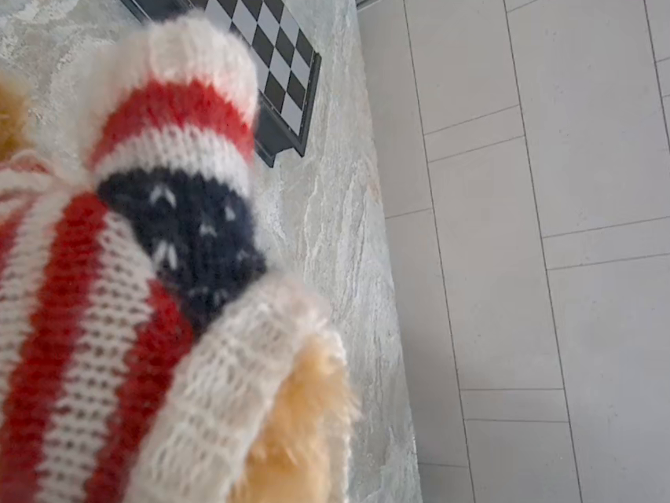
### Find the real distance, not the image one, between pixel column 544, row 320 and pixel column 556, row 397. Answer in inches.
3.5

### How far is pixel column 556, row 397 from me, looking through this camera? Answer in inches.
28.7

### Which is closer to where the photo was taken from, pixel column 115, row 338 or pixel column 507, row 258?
pixel column 115, row 338

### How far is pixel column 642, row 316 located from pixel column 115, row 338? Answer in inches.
28.5

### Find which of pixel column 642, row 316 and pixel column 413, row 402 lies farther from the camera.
pixel column 413, row 402

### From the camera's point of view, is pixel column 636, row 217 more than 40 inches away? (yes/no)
no

